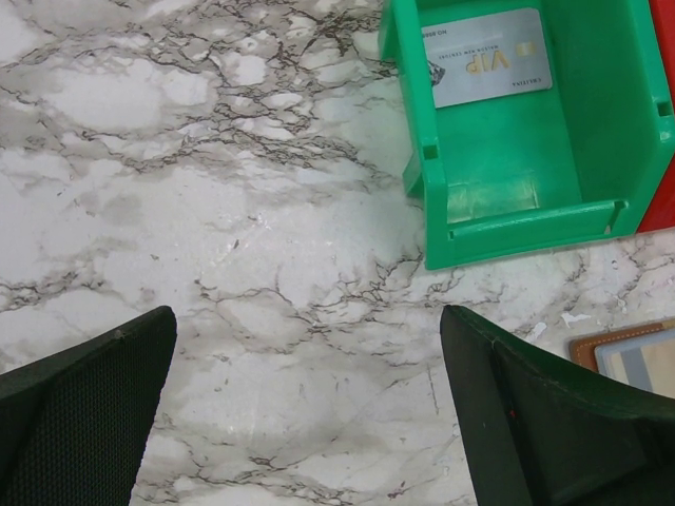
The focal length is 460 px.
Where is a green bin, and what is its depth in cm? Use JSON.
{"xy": [538, 163], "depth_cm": 28.9}
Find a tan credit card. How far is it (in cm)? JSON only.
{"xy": [485, 50], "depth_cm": 29.1}
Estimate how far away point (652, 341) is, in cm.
27.4
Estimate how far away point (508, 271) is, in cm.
29.1
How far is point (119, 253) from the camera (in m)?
0.303
